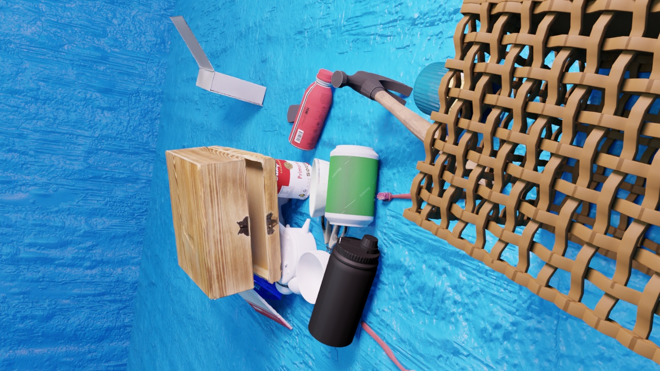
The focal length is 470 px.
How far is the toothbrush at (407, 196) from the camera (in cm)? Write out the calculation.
Edge pixels: (376, 196), (465, 196)
True size across the line of sight ≈ 14.2 cm
Size in pixels = 465 − 376 = 89 px
Depth = focal length × true size / size in pixels = 470 × 14.2 / 89 = 75.0 cm
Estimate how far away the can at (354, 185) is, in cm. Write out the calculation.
Edge pixels: (356, 145), (348, 226)
True size across the line of sight ≈ 14.7 cm
Size in pixels = √((356 − 348)² + (226 − 145)²) = 81 px
Depth = focal length × true size / size in pixels = 470 × 14.7 / 81 = 85.3 cm
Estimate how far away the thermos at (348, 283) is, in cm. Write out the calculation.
Edge pixels: (365, 234), (329, 346)
True size across the line of sight ≈ 20.8 cm
Size in pixels = √((365 − 329)² + (346 − 234)²) = 118 px
Depth = focal length × true size / size in pixels = 470 × 20.8 / 118 = 82.8 cm
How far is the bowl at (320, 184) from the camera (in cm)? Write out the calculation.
Edge pixels: (321, 159), (315, 217)
True size across the line of sight ≈ 11.4 cm
Size in pixels = √((321 − 315)² + (217 − 159)²) = 58 px
Depth = focal length × true size / size in pixels = 470 × 11.4 / 58 = 92.4 cm
